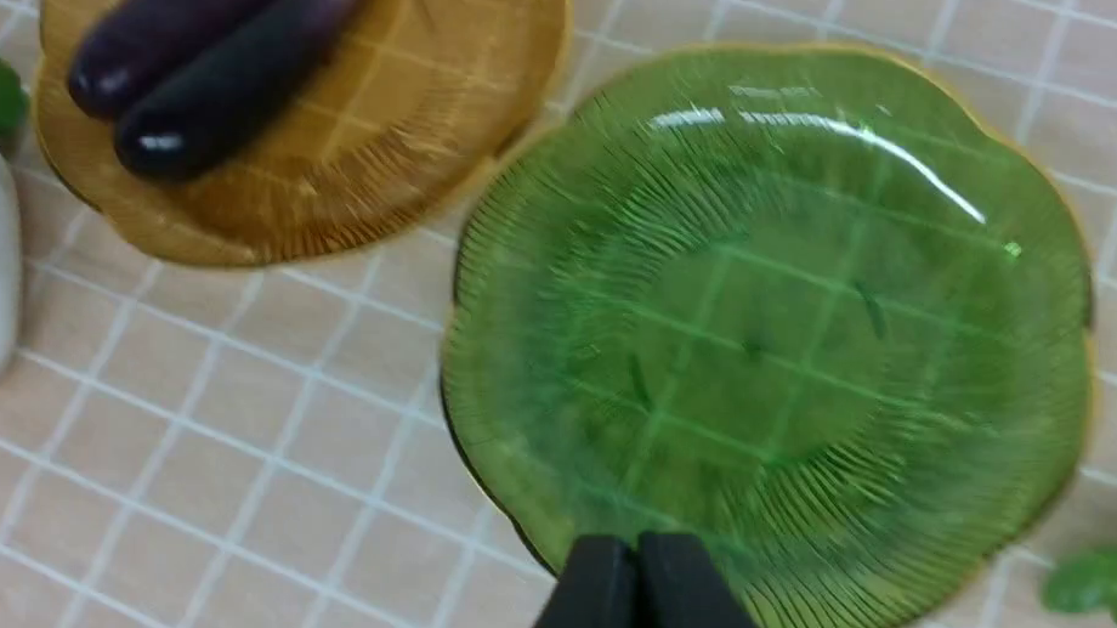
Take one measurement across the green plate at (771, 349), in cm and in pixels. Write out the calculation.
True size ≈ 24.3 cm
Edge pixels: (446, 346), (1089, 346)
Size in the image = 1089 - 446 = 643 px
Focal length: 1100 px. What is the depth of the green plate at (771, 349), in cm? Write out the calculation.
Depth = focal length · true size / size in the image = 1100 · 24.3 / 643 = 41.6 cm
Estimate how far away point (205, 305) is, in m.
0.49
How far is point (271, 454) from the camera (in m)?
0.47
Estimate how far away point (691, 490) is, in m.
0.44
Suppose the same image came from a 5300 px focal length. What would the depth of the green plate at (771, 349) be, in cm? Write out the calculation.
Depth = focal length · true size / size in the image = 5300 · 24.3 / 643 = 200.3 cm
